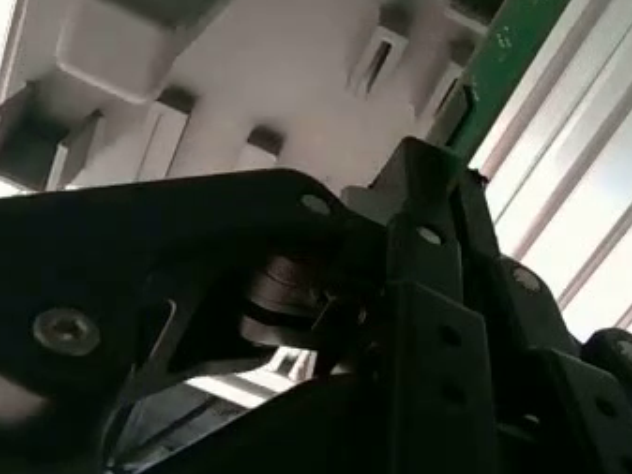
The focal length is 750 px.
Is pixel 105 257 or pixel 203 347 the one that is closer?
pixel 105 257

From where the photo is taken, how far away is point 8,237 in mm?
85

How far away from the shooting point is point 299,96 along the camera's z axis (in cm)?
36.2

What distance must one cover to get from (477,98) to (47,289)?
112 millimetres

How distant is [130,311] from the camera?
83mm

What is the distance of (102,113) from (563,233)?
246 mm

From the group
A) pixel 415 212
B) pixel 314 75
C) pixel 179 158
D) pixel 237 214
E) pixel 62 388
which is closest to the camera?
pixel 62 388

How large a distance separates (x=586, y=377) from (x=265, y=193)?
5.4 centimetres

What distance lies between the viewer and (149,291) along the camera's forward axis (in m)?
0.09

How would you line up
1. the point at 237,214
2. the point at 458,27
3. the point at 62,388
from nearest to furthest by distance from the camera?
1. the point at 62,388
2. the point at 237,214
3. the point at 458,27

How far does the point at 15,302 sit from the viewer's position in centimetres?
7.8

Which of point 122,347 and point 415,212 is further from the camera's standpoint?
point 415,212

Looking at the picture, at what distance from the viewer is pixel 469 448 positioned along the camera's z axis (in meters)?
0.08

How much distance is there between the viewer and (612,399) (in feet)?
0.31

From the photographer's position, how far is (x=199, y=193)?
0.11m

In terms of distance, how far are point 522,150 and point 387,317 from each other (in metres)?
0.29

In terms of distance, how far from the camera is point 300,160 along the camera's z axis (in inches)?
14.92

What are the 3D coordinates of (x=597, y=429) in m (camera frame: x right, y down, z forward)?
(0.034, 0.023, 0.087)

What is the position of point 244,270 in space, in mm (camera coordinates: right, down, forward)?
(-10, 5, 110)

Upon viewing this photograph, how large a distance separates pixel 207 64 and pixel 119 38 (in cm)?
14.8

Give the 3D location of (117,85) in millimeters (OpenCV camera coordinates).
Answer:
(-57, -44, 222)

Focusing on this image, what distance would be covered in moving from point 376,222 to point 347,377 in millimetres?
40

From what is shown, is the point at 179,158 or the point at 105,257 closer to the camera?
the point at 105,257
